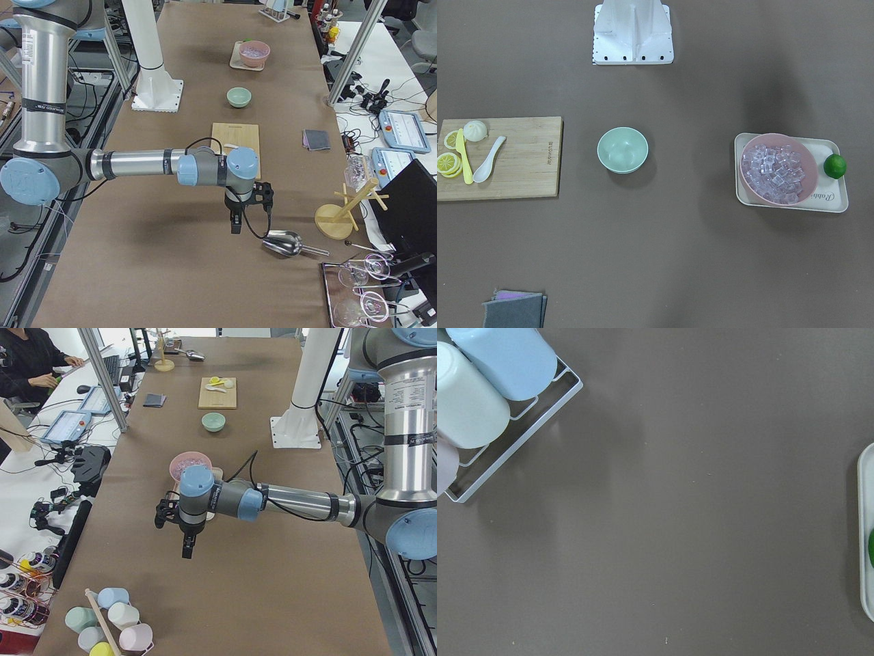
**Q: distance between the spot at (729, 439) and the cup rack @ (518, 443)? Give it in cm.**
About 27.4 centimeters

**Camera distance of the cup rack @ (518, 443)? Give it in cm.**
About 41.9 centimeters

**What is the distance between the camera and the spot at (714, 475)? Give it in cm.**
About 39.7 centimeters

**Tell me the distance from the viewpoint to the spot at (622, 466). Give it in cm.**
About 40.7 centimeters

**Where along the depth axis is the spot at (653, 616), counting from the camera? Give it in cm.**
About 38.0 centimeters

